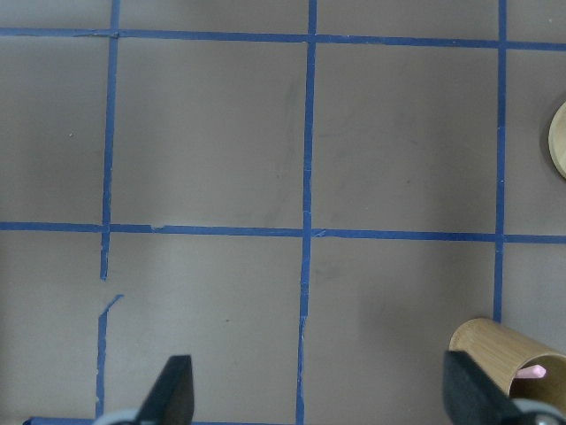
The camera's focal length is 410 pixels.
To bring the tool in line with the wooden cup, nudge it right.
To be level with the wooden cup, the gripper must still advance 24 cm.
